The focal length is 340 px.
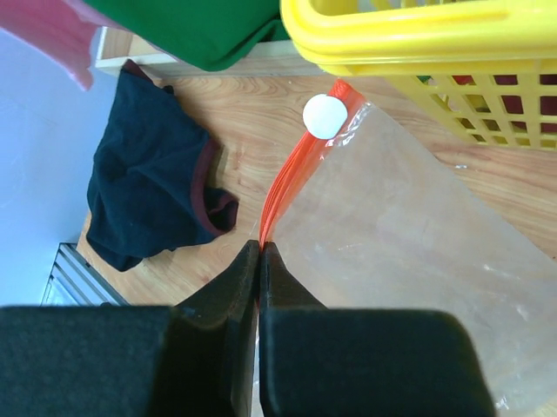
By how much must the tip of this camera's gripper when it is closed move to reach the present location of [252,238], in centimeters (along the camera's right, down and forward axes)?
(-2.2, 2.1, 27.4)

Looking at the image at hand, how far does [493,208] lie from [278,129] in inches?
9.76

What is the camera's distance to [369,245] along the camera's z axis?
1.118ft

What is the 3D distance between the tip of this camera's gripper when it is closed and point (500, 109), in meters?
0.145

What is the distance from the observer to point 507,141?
247mm

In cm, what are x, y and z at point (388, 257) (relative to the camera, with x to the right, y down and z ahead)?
(11.0, 5.0, 32.9)

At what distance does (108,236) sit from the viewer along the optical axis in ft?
1.430

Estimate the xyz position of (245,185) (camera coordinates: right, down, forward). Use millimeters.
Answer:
(-39, -27, 440)

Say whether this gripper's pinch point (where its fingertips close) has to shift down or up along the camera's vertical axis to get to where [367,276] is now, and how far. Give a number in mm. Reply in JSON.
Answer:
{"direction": "down", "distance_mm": 51}

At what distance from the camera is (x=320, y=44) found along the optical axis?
0.377 ft

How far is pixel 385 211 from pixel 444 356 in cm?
31.9

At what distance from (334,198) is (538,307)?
197mm

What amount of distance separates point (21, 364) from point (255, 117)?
43.4 cm

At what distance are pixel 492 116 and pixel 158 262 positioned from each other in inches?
18.34

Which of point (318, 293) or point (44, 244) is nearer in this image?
point (318, 293)

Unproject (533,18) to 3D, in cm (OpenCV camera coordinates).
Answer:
(6.1, -4.5, 8.0)

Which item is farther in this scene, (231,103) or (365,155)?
(231,103)

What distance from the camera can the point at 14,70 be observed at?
21.22 inches

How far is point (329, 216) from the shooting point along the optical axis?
1.211 feet

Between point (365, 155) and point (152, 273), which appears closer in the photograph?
point (365, 155)

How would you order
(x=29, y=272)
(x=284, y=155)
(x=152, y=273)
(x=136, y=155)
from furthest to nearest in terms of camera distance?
(x=29, y=272)
(x=152, y=273)
(x=136, y=155)
(x=284, y=155)

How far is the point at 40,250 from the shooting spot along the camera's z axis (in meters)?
0.672

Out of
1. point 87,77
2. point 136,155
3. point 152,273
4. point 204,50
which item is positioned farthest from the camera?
point 152,273

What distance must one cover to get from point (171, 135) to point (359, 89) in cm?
24.9

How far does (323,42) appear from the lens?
0.114m

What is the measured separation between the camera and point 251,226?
1.402 ft

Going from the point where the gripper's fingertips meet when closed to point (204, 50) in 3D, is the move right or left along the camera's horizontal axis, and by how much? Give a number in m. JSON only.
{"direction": "left", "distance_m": 0.068}
